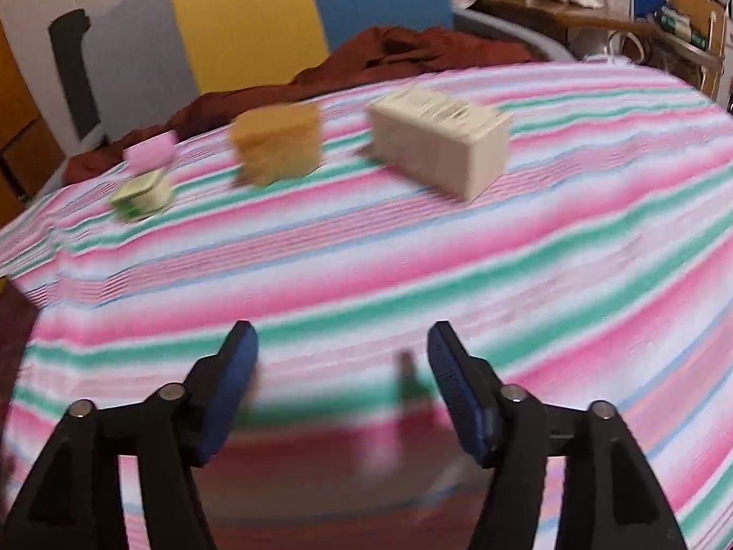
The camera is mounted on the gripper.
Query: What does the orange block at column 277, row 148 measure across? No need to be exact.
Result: 7 centimetres
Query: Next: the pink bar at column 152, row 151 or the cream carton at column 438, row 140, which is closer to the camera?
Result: the cream carton
